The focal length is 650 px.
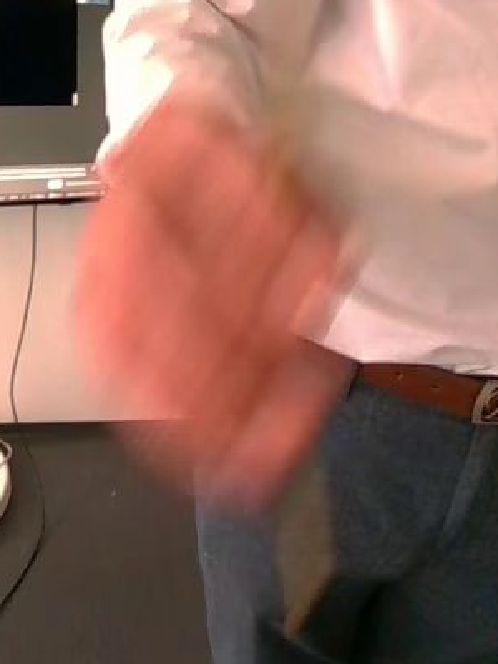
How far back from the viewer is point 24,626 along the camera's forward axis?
1.357m

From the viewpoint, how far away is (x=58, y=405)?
197.0 cm

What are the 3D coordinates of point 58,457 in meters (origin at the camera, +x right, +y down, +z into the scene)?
(-0.558, 0.369, 1.863)

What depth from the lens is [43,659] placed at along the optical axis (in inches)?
50.94

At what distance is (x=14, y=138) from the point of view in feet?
4.617

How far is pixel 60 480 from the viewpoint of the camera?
1.778 m

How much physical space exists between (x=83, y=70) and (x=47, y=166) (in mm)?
224

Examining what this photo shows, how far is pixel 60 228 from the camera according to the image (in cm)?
166.7

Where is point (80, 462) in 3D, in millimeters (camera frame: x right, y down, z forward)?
(-491, 382, 1856)

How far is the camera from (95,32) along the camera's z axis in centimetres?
138.0

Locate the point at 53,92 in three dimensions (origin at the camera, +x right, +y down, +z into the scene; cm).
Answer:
(-42.2, -51.9, 140.1)

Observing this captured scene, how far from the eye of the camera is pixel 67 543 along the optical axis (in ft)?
5.174

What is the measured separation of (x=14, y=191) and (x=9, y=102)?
195 mm

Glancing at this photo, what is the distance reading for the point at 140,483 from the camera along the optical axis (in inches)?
70.49
